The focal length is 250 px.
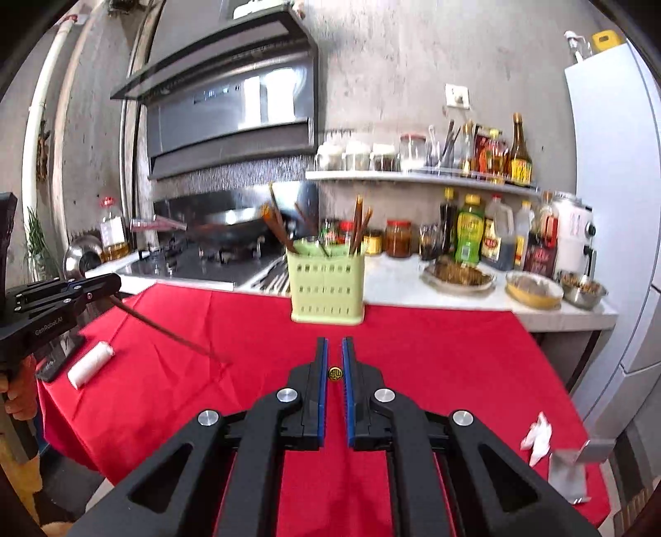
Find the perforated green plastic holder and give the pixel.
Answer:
[325, 289]

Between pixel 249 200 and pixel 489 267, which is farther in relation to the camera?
pixel 249 200

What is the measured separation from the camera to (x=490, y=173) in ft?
2.18

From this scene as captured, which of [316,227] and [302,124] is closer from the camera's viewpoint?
[302,124]

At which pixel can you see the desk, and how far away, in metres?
(434, 343), 0.404 metres

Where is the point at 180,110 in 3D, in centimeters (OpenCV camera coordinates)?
(-69.6, -78.3, 80.3)

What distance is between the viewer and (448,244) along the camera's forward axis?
0.82 metres

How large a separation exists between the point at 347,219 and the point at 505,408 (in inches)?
31.93

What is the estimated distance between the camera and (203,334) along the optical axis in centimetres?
43.5

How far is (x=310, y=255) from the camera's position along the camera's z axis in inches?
20.47

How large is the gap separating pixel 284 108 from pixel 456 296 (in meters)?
0.84

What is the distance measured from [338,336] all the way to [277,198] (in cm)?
70.6

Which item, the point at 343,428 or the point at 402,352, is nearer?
the point at 343,428

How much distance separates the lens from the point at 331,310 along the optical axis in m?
0.48

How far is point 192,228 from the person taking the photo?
26.13 inches

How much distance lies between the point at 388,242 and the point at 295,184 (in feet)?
1.36

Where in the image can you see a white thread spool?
(90, 365)

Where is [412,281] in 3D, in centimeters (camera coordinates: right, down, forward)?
(21.7, -0.3, 67.9)

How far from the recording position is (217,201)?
101.1cm

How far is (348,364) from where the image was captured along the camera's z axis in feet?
0.34
